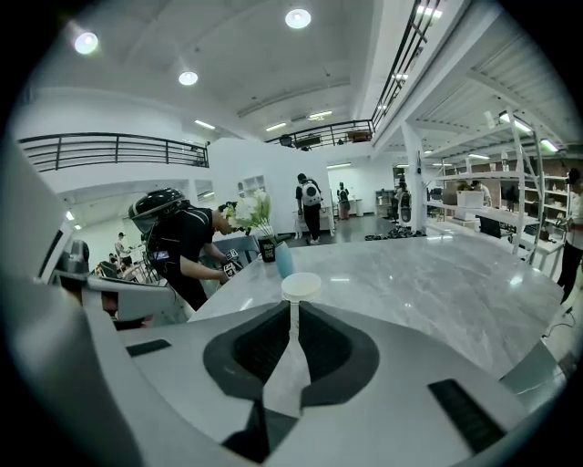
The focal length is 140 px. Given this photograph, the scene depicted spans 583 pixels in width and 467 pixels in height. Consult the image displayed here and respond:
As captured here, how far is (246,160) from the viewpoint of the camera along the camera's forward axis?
356.5cm

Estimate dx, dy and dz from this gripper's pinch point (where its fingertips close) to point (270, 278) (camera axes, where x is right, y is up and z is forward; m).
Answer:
(-0.082, -0.101, 0.370)

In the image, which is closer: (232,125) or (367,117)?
(367,117)

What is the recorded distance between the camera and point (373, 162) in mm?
4347

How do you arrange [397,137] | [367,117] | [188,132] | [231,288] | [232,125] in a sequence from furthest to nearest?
1. [232,125]
2. [367,117]
3. [188,132]
4. [397,137]
5. [231,288]

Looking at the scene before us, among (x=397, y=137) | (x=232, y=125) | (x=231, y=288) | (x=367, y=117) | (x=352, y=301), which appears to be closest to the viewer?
(x=352, y=301)

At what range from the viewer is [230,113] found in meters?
4.199

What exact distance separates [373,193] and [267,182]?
3810 mm

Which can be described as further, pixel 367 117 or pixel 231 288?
pixel 367 117

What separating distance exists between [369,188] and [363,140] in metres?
1.773

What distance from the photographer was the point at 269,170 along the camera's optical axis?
11.696 ft

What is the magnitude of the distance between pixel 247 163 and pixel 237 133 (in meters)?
2.588

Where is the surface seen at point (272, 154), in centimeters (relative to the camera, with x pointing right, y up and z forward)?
(-61.2, 224.0, 346.8)

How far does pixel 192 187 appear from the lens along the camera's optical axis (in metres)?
3.477

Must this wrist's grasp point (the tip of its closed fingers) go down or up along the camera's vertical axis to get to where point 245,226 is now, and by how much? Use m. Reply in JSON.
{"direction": "up", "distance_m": 0.081}

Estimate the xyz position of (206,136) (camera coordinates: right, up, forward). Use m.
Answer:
(-3.247, 3.635, 3.885)

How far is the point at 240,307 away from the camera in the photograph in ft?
1.115

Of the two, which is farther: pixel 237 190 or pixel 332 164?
pixel 332 164

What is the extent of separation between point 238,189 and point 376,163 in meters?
4.912

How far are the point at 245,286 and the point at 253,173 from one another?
3.858m

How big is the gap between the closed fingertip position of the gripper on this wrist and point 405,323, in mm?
272

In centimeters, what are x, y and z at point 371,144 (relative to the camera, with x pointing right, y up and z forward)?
(264.0, 315.0, 390.3)

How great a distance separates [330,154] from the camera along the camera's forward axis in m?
4.274

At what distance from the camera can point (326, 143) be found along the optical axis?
14.801ft

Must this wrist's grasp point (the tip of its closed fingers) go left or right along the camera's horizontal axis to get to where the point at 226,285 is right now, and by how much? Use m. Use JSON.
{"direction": "left", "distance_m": 0.247}

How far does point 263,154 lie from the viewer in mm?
3486

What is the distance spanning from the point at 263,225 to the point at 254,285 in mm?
207
